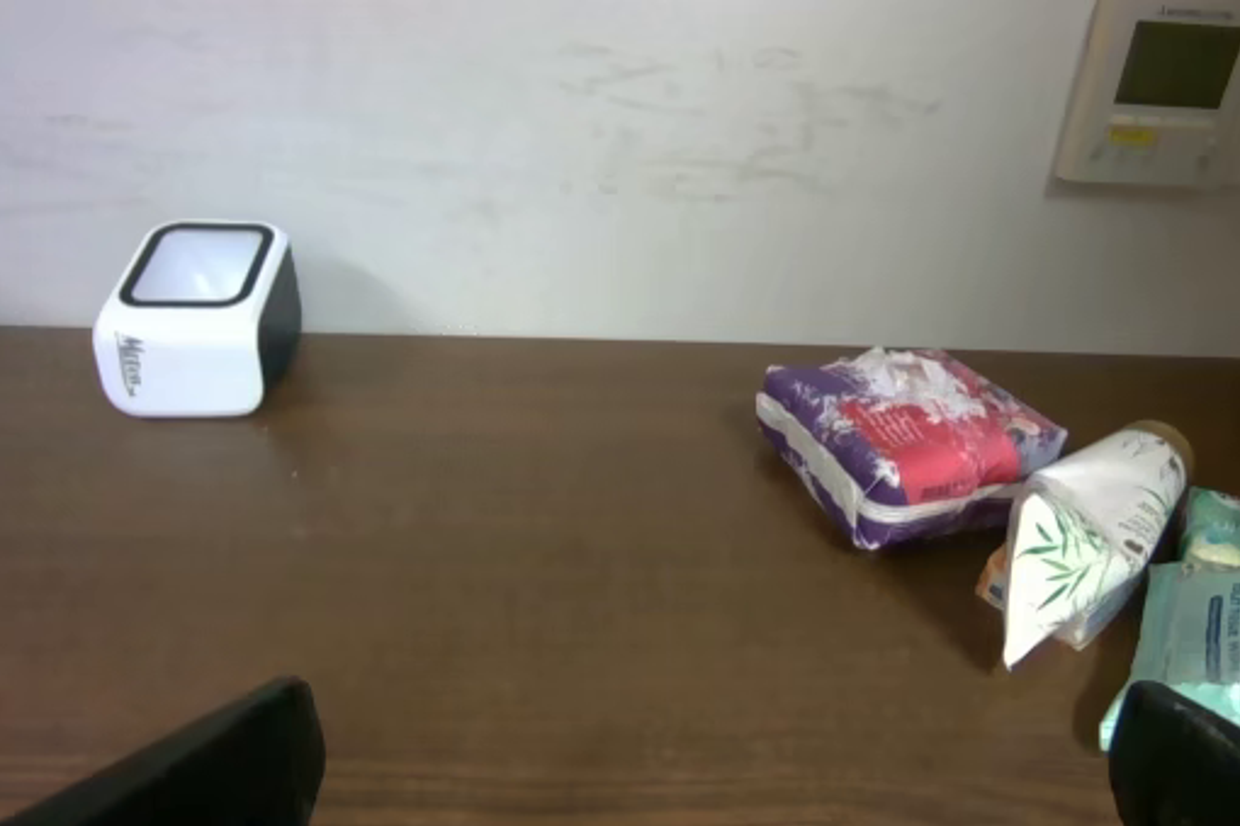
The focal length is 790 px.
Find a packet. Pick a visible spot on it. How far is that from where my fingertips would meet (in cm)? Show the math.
Where the fingertips would meet: at (706, 724), depth ≈ 9.5 cm
Packet: at (905, 440), depth ≈ 38.6 cm
Forward = object depth - fingertip depth = 38.6 - 9.5 = 29.1 cm
Right of the fingertips ≈ 9.7 cm
Down from the fingertips ≈ -3.2 cm
Total distance = √(forward² + right² + down²) = √(29.1² + 9.7² + (-3.2)²) = 30.8 cm
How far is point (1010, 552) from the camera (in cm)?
32.7
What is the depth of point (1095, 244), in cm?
64.2
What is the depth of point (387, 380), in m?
0.54
